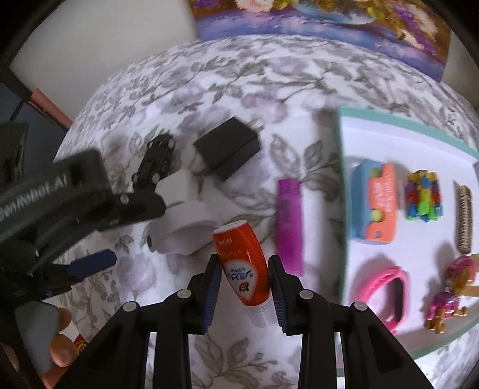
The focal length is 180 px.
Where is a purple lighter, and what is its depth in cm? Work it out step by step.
Pixel: (290, 215)
Endpoints: (277, 227), (302, 227)
Size in the image = 302 - 277 = 25 px
Actual size ≈ 1.9 cm
Depth = focal length * actual size / size in the image = 180 * 1.9 / 25 = 13.7 cm
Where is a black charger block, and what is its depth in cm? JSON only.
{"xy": [225, 149], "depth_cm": 14.9}
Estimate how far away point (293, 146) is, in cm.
16.6
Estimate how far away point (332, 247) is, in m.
0.135
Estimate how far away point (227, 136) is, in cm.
15.4
